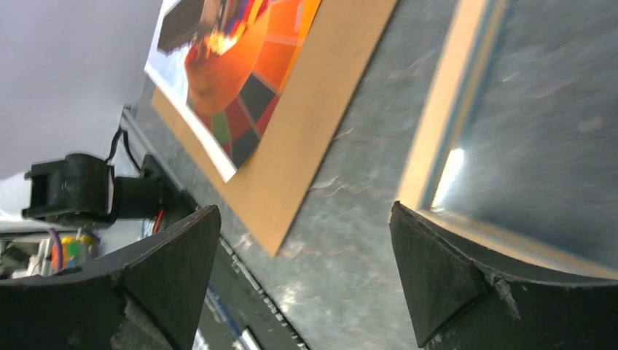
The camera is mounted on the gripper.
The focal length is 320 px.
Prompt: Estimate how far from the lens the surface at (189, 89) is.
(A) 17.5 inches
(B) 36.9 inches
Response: (A) 17.5 inches

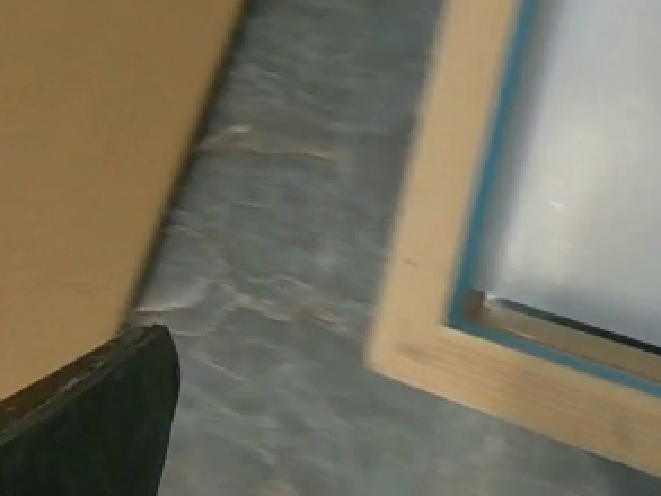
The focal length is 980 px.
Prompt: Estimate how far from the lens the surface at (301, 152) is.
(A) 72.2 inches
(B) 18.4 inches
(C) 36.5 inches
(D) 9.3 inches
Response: (D) 9.3 inches

